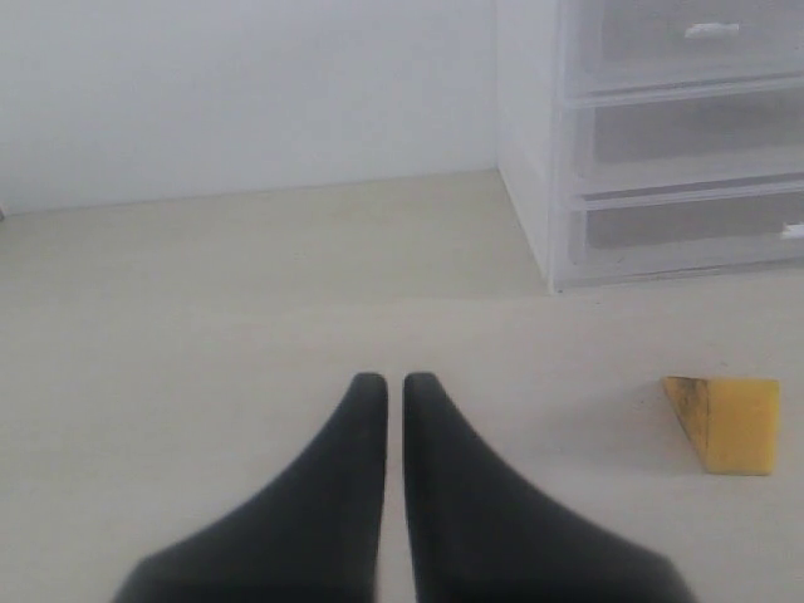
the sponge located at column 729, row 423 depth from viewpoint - 31.2cm.
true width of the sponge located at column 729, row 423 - 4.9cm.
